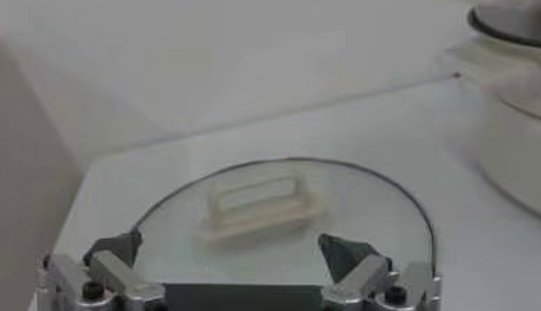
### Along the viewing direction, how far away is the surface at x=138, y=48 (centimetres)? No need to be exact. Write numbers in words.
fifty-nine centimetres

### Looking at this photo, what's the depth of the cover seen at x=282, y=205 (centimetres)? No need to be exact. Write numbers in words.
forty-one centimetres

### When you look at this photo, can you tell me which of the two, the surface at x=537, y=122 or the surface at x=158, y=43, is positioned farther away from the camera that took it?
the surface at x=158, y=43

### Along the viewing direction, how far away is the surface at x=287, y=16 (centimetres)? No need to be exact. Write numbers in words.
sixty centimetres

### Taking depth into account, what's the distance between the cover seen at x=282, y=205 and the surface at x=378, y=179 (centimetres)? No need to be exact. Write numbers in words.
thirteen centimetres

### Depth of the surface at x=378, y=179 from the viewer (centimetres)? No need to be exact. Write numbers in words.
forty-eight centimetres

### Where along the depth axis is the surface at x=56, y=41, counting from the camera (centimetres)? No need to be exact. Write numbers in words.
fifty-seven centimetres

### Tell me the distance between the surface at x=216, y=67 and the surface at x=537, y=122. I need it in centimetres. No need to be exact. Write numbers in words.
thirty-nine centimetres

